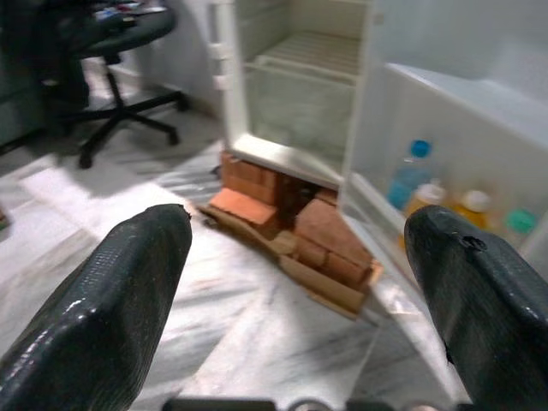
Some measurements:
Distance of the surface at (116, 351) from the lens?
approx. 0.061 metres

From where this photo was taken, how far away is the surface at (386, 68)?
approx. 0.537 metres

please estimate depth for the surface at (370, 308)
approx. 0.947 metres

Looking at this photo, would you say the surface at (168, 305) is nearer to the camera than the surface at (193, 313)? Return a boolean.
true

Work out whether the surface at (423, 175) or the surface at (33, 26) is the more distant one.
the surface at (33, 26)

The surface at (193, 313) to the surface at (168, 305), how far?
approx. 0.909 metres

